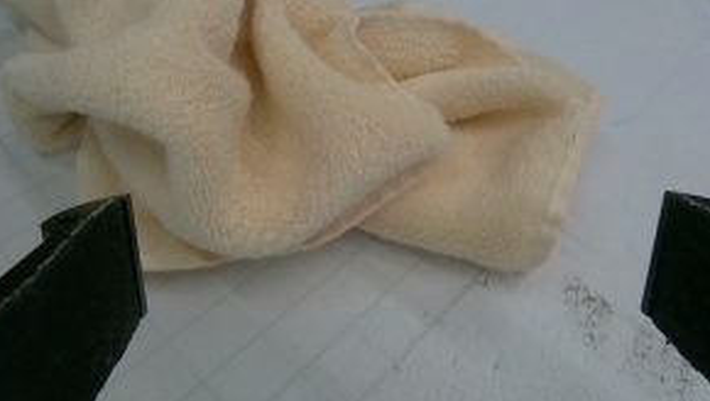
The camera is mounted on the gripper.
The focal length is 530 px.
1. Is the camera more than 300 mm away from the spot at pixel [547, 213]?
no
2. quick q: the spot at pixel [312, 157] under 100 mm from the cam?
no
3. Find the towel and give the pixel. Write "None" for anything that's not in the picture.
[510, 204]
